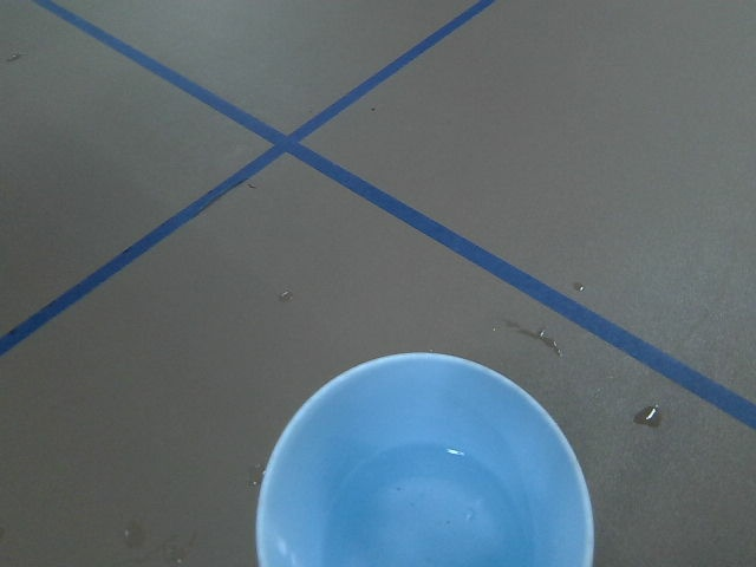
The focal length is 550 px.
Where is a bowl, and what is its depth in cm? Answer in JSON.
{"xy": [421, 460], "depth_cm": 19.1}
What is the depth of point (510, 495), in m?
0.172
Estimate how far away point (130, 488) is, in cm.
21.6
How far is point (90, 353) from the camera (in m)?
0.255
